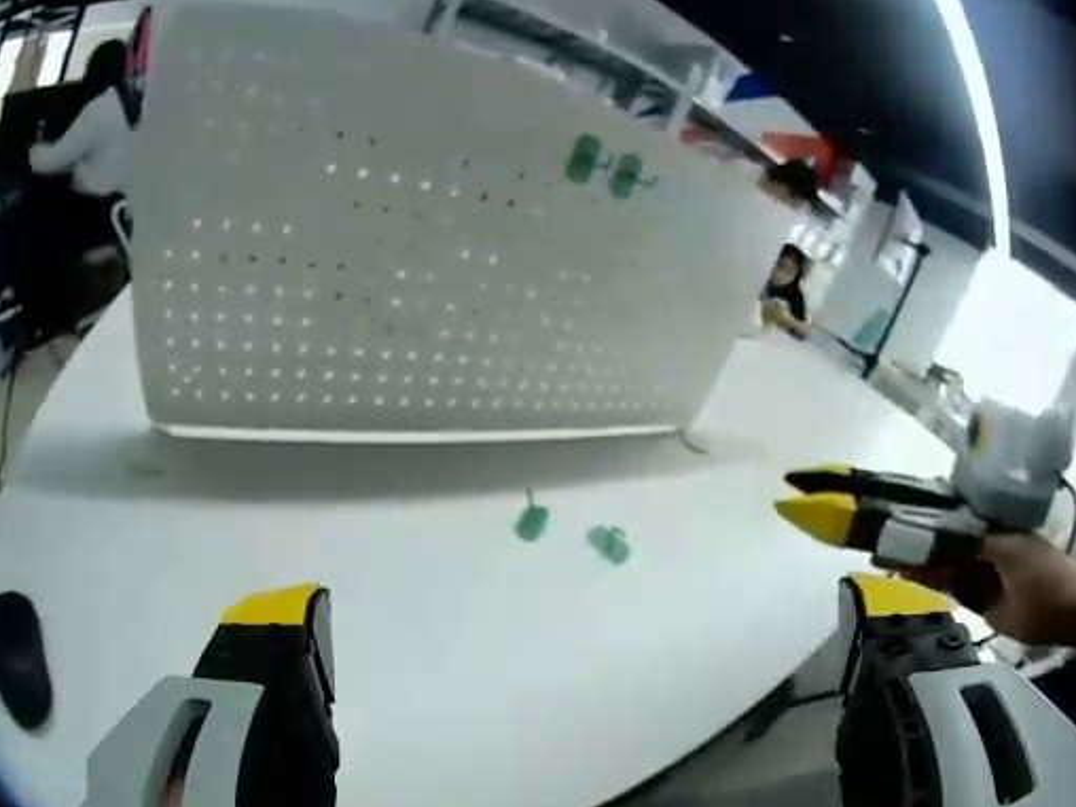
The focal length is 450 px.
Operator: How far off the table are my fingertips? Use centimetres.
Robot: I'd estimate 21.1 centimeters.
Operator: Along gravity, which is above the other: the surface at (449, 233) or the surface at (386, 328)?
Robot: It's the surface at (449, 233).
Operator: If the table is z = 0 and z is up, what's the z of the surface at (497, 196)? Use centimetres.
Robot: It's 26.2 centimeters up.
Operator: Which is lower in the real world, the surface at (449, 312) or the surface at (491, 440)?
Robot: The surface at (491, 440) is lower.
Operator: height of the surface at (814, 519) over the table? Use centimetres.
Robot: It's 19.1 centimeters up.
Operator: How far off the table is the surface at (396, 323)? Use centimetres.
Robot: It's 13.5 centimeters up.
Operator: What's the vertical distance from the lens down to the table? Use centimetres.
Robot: It's 30.6 centimeters up.
